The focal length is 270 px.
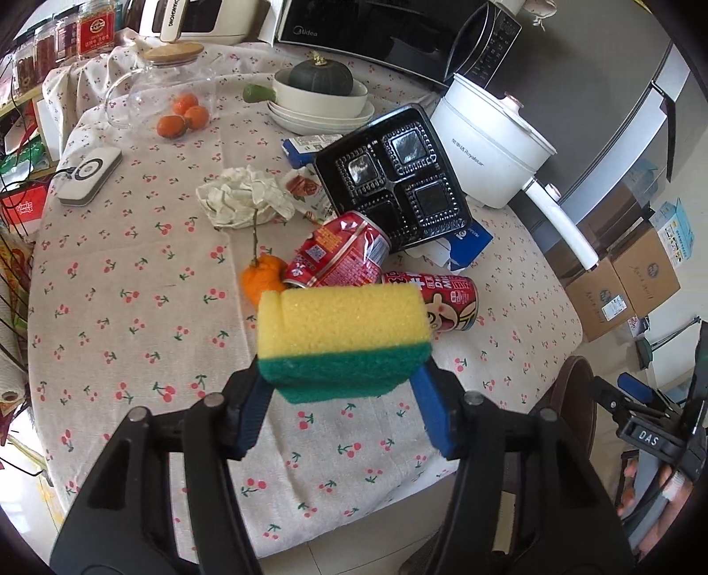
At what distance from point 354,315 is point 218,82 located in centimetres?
47.0

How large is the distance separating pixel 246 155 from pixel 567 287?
142.5 cm

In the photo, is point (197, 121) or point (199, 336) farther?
point (197, 121)

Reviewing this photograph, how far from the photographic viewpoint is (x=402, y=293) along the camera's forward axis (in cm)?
9.7

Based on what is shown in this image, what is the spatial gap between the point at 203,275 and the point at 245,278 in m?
0.041

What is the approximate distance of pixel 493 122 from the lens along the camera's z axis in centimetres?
31.3

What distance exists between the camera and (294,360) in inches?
3.30

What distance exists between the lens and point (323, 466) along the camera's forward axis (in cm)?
16.2

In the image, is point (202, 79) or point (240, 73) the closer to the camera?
point (202, 79)

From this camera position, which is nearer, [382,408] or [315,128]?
[382,408]

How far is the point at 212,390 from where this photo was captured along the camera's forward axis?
167 millimetres

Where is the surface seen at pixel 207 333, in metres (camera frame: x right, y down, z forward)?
(-0.103, 0.042, 0.187)

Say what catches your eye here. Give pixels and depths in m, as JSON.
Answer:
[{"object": "yellow-and-green foam sponge", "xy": [343, 340], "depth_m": 0.086}, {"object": "red drink cans", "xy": [340, 256], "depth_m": 0.215}]

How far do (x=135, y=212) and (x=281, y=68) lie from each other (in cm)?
35.7

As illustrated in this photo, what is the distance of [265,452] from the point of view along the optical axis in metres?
0.155

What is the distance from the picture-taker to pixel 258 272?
203mm

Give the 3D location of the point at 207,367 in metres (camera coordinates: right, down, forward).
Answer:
(-0.098, 0.065, 0.174)

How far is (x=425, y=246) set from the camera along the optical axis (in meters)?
0.284
